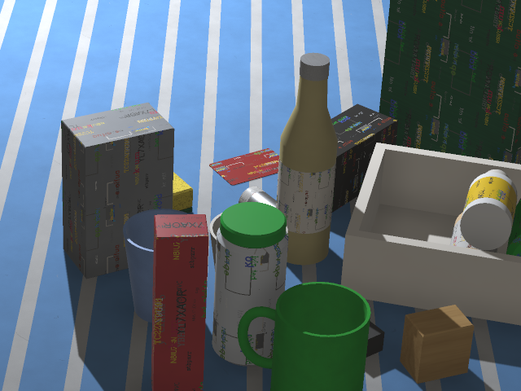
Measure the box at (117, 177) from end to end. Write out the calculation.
Actual size: about 17.0 cm
Edges: (117, 109), (119, 269)
Apparent size = sqrt((119 - 117)^2 + (269 - 109)^2) = 160 px
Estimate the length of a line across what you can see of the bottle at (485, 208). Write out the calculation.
Actual size: about 5.0 cm
Edges: (465, 203), (514, 215)
Apparent size = sqrt((514 - 465)^2 + (215 - 203)^2) = 50 px
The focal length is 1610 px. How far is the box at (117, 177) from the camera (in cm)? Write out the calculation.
Distance = focal length * actual size / apparent size = 1610 * 17.0 / 160 = 171.1 cm
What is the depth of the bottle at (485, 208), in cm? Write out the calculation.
Distance = focal length * actual size / apparent size = 1610 * 5.0 / 50 = 161.0 cm
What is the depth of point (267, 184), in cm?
186.8
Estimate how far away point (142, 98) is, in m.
2.032
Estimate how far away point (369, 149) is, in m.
1.836
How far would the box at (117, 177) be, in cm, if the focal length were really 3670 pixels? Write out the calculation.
Distance = focal length * actual size / apparent size = 3670 * 17.0 / 160 = 389.9 cm
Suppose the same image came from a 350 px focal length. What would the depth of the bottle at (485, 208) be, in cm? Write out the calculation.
Distance = focal length * actual size / apparent size = 350 * 5.0 / 50 = 35.0 cm
